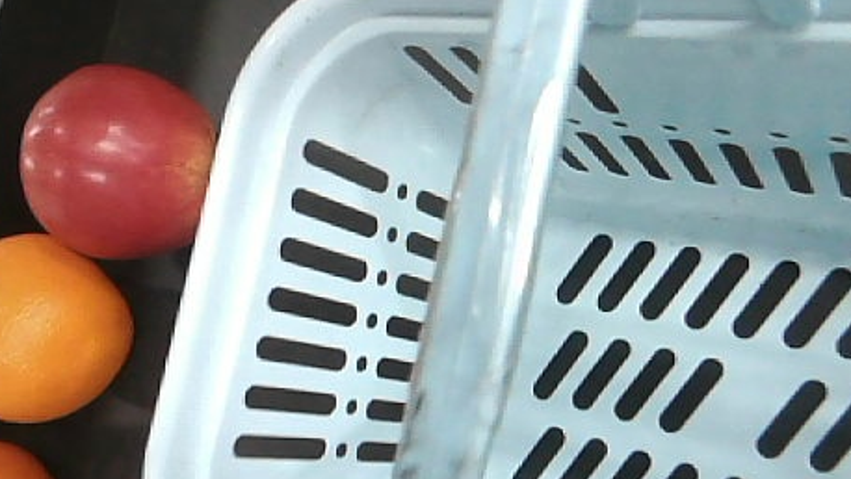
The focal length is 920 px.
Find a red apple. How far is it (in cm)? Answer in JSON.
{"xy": [119, 158], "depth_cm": 42.5}
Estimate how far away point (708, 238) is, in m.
0.35
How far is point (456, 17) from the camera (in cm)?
25.6
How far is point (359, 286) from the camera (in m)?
0.32
